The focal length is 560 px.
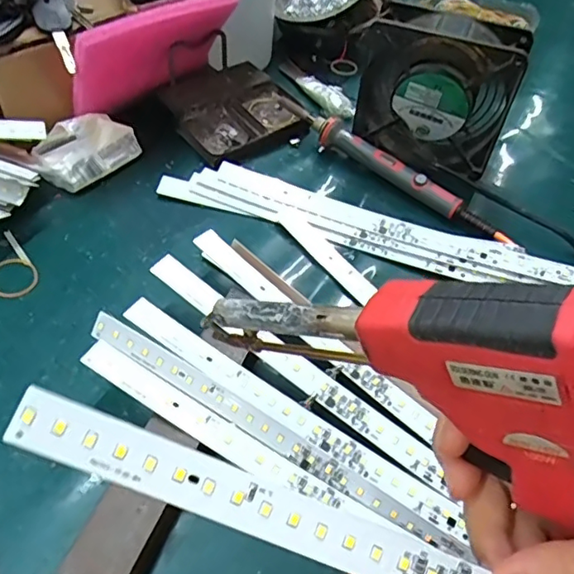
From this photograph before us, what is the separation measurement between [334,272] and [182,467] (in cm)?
25.1

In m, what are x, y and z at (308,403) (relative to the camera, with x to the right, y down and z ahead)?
(0.012, 0.067, 0.325)

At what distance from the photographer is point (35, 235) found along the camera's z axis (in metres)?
0.420

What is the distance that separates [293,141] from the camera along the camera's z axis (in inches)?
20.22

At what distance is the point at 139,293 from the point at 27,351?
8.0cm

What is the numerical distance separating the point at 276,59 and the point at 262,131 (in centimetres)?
13.9

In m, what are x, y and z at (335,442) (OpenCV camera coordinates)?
(0.027, 0.087, 0.314)

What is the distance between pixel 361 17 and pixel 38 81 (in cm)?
35.4

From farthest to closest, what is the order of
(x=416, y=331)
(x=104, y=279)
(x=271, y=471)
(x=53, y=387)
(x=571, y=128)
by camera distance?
(x=571, y=128), (x=104, y=279), (x=53, y=387), (x=271, y=471), (x=416, y=331)

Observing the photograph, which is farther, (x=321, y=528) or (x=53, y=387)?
(x=53, y=387)

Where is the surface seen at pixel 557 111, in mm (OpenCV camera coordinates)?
(281, -182, 583)

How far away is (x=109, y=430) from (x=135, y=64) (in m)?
0.369

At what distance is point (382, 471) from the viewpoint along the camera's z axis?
0.308m

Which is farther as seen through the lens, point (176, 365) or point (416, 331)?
point (176, 365)

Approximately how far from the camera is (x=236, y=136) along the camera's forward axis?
0.505 metres

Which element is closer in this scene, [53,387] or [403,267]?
[53,387]

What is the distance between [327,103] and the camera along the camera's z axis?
0.543 metres

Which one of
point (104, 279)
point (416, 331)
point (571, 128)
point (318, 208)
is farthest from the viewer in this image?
point (571, 128)

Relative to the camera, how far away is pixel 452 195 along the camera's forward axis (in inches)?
17.79

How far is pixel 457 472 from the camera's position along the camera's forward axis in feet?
0.688

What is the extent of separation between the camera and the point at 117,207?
450 millimetres

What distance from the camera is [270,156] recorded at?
1.642ft

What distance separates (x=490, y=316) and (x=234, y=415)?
18.5 cm
